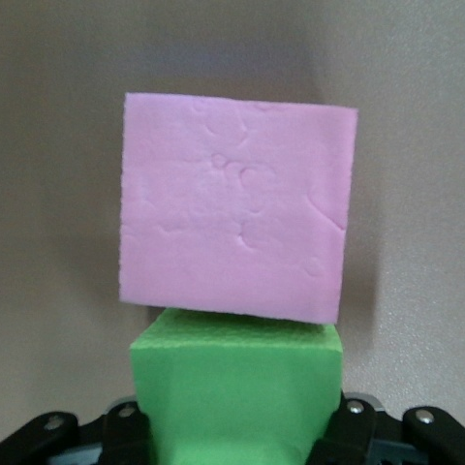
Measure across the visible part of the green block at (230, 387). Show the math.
Real size ≈ 5.8 cm
Endpoints: (136, 387), (340, 387)
Size in the image = 340 − 136 = 204 px
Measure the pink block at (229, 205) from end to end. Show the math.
Real size ≈ 6.2 cm
Endpoints: (122, 195), (346, 216)
Size in the image = √((346 − 122)² + (216 − 195)²) = 225 px
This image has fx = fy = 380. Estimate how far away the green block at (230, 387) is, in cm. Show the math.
Distance from the camera = focal length × real size ÷ size in the image = 380 × 5.8 ÷ 204 = 10.8 cm
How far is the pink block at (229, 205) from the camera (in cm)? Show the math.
Distance from the camera = focal length × real size ÷ size in the image = 380 × 6.2 ÷ 225 = 10.5 cm
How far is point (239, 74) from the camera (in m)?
0.155
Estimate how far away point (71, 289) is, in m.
0.171
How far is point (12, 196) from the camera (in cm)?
17.0
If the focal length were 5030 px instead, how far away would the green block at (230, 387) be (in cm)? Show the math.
Distance from the camera = focal length × real size ÷ size in the image = 5030 × 5.8 ÷ 204 = 143.0 cm
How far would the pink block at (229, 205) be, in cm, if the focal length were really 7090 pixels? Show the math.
Distance from the camera = focal length × real size ÷ size in the image = 7090 × 6.2 ÷ 225 = 195.4 cm
